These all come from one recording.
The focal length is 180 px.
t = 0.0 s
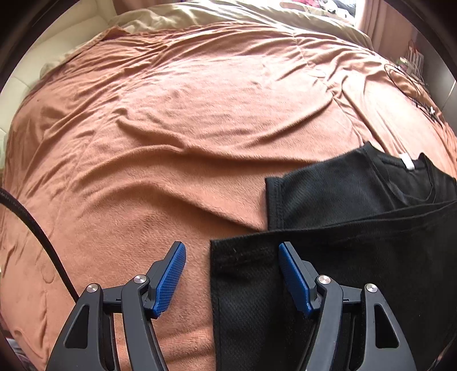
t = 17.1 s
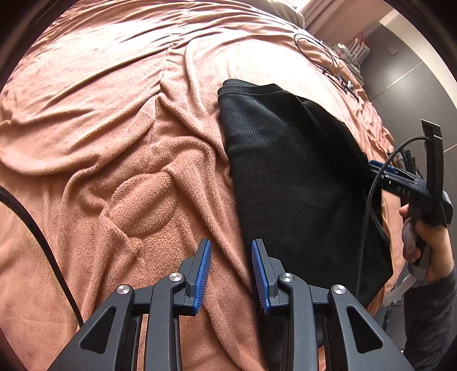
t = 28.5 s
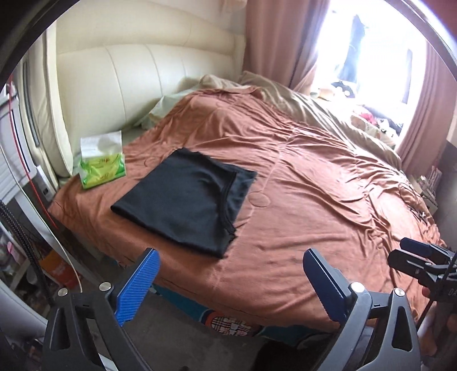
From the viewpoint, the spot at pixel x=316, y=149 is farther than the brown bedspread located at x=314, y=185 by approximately 23.9 centimetres.
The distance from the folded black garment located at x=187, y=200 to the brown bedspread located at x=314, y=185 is 38.3 centimetres.
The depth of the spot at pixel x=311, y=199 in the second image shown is 15.3 centimetres.
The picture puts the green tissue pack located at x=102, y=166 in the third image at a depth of 35.5 centimetres.
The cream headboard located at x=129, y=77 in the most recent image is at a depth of 45.9 centimetres.
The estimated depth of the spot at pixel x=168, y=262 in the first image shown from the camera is 8.9 centimetres.
